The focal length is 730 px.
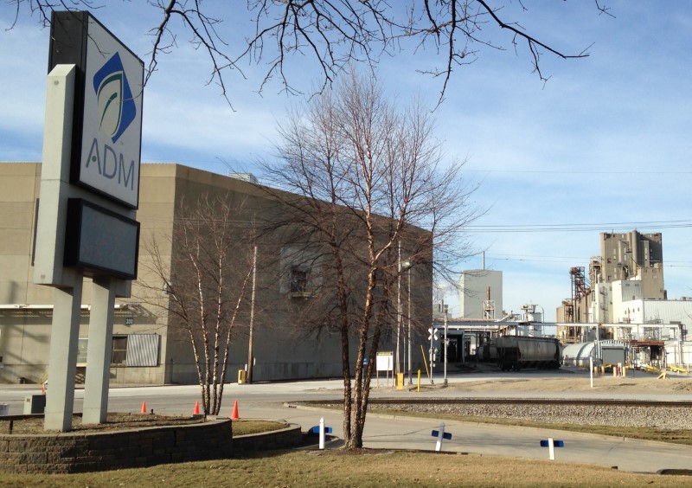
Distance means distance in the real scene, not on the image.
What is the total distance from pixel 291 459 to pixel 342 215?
4.94m

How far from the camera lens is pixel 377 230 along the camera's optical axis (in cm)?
1506

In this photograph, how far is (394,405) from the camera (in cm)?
2952

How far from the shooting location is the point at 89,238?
12.7m

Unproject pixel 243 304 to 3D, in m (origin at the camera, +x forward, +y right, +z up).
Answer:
(22.03, -3.11, -1.82)

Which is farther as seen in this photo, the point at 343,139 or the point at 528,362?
the point at 528,362

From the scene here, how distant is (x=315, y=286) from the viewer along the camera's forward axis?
15664 millimetres

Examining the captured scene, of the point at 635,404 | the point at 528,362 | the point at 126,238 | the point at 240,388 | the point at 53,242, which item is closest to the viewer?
the point at 53,242

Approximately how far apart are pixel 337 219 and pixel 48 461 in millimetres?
7058

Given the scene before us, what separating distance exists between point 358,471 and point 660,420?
18.6 meters

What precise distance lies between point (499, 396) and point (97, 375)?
2564cm

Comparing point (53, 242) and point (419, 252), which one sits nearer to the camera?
point (53, 242)

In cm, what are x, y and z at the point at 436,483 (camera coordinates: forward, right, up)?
(945, 118, -311)

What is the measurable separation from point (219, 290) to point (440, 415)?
10.2 m

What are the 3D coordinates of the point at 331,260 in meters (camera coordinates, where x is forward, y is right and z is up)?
(15.39, -0.30, -0.36)

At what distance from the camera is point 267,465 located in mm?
11594

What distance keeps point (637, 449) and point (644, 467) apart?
311 centimetres

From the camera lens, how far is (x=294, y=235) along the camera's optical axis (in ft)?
50.1

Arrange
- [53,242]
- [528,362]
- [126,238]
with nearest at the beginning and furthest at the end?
[53,242]
[126,238]
[528,362]

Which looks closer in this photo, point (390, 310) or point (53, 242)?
point (53, 242)

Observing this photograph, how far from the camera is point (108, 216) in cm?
1342

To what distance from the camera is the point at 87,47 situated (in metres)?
13.3

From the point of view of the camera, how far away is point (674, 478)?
1066cm
